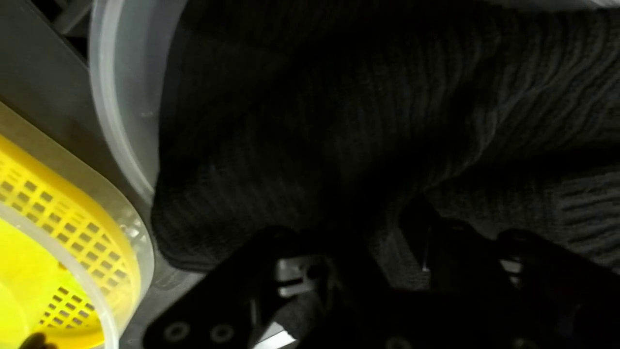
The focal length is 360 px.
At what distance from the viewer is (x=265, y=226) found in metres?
0.158

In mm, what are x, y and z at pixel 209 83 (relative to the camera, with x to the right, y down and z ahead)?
(-43, -39, 151)

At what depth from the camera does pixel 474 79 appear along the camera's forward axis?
13.7 cm

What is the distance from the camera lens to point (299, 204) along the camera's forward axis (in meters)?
0.153

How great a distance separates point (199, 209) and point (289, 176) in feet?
0.135

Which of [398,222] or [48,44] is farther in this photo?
[48,44]

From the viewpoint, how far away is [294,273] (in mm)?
117

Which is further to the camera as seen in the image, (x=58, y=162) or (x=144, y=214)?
(x=144, y=214)

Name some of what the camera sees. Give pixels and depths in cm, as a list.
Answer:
- round translucent container [104,97]: 14.3 cm
- yellow colander [83,232]: 19.4 cm
- black ribbed knit cloth [300,121]: 14.4 cm

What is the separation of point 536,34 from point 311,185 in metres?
0.102

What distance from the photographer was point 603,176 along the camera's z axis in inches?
5.93

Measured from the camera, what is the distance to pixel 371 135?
0.470 feet

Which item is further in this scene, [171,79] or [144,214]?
[144,214]

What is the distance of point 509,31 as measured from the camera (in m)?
0.131

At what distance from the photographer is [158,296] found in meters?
0.280

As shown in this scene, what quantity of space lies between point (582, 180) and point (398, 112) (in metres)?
0.086

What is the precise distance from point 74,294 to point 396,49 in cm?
27.0

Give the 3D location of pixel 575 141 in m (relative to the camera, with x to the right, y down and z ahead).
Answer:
(0.114, -0.015, 0.153)
